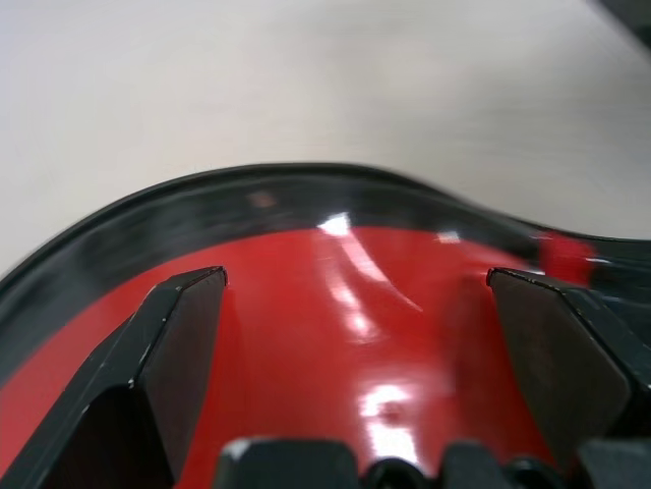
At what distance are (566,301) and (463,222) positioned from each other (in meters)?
0.053

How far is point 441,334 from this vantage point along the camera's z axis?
104mm

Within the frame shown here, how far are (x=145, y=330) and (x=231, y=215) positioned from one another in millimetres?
66

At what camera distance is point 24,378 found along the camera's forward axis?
0.327 ft

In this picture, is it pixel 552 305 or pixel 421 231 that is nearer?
pixel 552 305

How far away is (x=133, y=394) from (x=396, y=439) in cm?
5.8

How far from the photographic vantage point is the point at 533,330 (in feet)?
0.268

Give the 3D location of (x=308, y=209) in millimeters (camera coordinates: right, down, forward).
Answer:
(-5, -12, 129)

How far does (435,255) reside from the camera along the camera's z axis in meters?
0.118

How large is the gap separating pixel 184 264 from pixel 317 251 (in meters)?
0.039

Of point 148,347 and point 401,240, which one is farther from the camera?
point 401,240

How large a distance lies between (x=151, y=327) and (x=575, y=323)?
0.073m

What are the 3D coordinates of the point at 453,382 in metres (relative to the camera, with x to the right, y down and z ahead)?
(0.031, 0.033, 0.096)

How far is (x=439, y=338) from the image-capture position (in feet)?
0.338

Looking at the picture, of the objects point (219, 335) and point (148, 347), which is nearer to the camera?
point (148, 347)

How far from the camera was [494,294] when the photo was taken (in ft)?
0.337

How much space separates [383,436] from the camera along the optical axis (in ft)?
0.295

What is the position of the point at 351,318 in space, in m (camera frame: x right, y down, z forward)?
(0.007, 0.019, 0.107)

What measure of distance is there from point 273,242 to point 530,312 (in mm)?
72

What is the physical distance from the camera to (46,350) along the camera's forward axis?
4.06 inches

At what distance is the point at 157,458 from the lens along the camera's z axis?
0.064 metres
